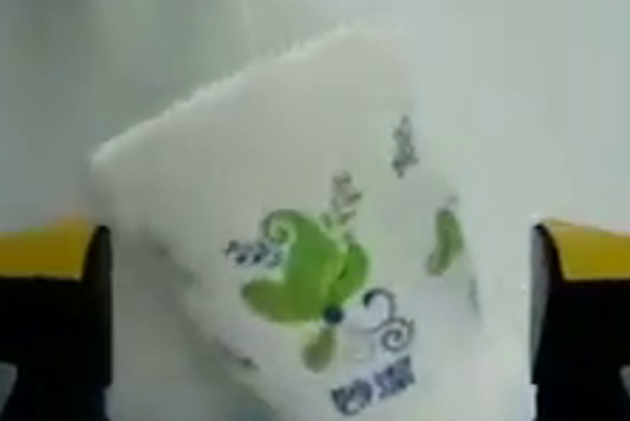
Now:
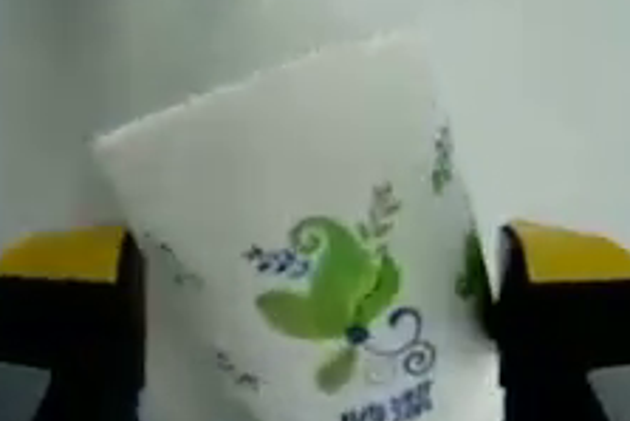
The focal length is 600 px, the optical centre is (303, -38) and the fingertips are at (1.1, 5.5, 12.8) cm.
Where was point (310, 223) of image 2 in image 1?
[277, 216]
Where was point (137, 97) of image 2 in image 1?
[119, 103]
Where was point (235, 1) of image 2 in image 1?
[207, 6]
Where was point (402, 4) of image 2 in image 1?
[374, 1]
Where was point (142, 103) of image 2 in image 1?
[126, 108]
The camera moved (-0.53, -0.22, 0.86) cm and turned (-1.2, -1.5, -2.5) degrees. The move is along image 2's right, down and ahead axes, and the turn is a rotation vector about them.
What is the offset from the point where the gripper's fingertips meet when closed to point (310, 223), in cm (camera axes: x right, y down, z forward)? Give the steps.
Match in image 1: (277, 216)
Lens distortion: too large to triangulate
Depth by eye ≈ 8.2 cm
Right of the camera ≈ 0.1 cm
Down from the camera ≈ 3.9 cm
Offset = (right, down, depth) - fingertips = (0.1, 3.9, 8.2) - (1.1, 5.5, 12.8) = (-1.0, -1.6, -4.6) cm
Between the fingers? maybe
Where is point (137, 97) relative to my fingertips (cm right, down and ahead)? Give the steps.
Match in image 1: (119, 103)
Lens distortion: too large to triangulate
Depth by eye ≈ 14.4 cm
Right of the camera ≈ -4.2 cm
Down from the camera ≈ 3.4 cm
Offset = (right, down, depth) - fingertips = (-4.2, 3.4, 14.4) - (1.1, 5.5, 12.8) = (-5.3, -2.1, 1.6) cm
Between the fingers? no
